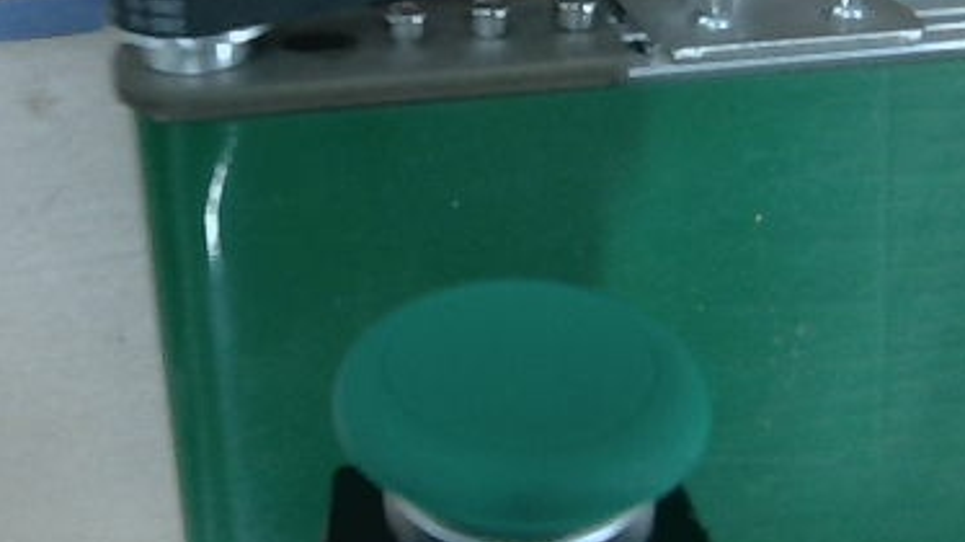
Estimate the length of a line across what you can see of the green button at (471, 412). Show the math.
Actual size: about 4.3 cm
Opposite edges: (334, 412), (708, 412)
Size in the image = 708 - 334 = 374 px
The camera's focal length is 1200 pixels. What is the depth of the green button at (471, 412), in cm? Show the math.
Depth = focal length * actual size / size in the image = 1200 * 4.3 / 374 = 13.8 cm
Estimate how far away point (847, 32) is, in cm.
20.6
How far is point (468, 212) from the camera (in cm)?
20.2
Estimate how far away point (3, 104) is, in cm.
25.7
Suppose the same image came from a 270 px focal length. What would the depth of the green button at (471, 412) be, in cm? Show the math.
Depth = focal length * actual size / size in the image = 270 * 4.3 / 374 = 3.1 cm
